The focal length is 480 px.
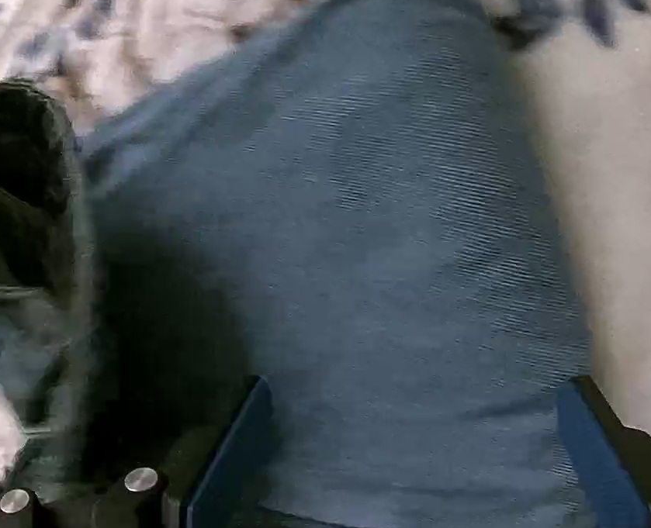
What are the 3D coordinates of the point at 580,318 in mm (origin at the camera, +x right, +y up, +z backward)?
(76, -17, -129)

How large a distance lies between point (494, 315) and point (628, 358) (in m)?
0.04

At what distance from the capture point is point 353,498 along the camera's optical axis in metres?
0.17

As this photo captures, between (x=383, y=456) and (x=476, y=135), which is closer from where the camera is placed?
(x=476, y=135)

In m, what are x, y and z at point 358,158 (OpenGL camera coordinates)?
(0.010, 0.034, -0.154)

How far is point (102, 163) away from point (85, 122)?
4.4 centimetres

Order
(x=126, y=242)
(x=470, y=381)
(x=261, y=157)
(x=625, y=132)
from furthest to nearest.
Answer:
(x=126, y=242) > (x=261, y=157) > (x=470, y=381) > (x=625, y=132)

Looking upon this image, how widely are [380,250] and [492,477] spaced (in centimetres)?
8.7

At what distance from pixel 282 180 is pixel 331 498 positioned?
0.412ft

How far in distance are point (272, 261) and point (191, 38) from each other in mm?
117

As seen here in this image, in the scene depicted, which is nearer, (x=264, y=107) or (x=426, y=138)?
(x=426, y=138)

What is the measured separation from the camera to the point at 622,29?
0.357 ft

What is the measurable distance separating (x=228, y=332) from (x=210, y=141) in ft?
0.26

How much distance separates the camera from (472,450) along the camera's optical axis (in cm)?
14.7

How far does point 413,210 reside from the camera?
0.14m

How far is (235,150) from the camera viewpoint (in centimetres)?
18.6

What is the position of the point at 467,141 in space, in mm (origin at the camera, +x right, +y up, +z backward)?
(41, 36, -134)

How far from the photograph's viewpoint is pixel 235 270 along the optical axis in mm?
192

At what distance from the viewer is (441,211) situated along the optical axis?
13.9 centimetres

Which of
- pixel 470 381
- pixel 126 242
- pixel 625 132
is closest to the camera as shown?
pixel 625 132

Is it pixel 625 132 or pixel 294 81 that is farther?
pixel 294 81

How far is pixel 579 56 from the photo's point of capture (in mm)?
118

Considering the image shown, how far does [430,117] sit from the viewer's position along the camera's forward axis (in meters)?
0.14
